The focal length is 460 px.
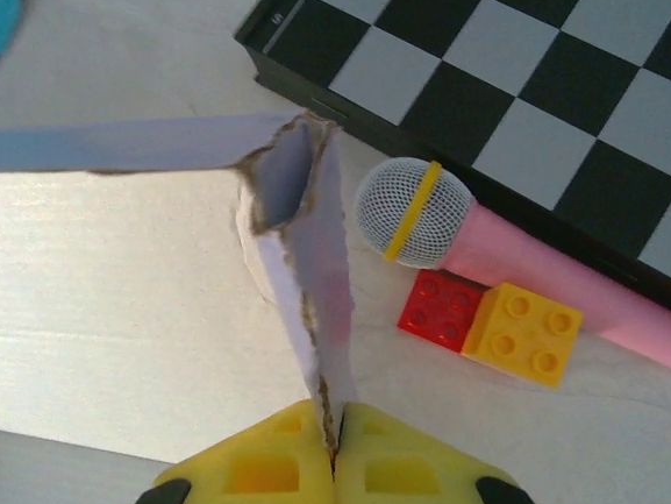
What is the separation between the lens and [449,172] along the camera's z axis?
211 mm

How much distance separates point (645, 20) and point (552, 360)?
0.164m

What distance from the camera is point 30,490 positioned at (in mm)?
237

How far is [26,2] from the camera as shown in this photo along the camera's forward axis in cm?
30.8

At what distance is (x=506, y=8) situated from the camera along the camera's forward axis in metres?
0.222

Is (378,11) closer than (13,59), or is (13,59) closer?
(378,11)

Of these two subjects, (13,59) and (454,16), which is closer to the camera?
(454,16)

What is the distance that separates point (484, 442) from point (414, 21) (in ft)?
0.690

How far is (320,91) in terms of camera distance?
23.1cm

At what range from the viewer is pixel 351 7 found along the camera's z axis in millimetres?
233

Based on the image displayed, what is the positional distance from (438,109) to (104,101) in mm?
209

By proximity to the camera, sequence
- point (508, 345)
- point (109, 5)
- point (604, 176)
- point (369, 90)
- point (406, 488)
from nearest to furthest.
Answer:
point (406, 488)
point (508, 345)
point (604, 176)
point (369, 90)
point (109, 5)

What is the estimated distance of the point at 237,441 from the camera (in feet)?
0.243

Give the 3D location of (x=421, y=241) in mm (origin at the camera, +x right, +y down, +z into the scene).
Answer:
(38, -5, 202)

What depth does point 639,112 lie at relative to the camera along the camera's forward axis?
205mm

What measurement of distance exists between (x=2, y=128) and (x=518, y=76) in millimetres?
310

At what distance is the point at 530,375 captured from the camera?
0.173m

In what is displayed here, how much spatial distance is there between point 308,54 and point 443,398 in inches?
7.32

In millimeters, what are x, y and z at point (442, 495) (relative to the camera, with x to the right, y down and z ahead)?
(14, 32, 60)

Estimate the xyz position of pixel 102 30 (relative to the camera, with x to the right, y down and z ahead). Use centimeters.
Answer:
(-15.3, -14.5, 29.6)

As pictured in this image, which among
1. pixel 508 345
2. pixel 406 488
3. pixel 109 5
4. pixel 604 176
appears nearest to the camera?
pixel 406 488

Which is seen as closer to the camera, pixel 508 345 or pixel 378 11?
pixel 508 345

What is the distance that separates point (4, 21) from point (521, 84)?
1.071ft
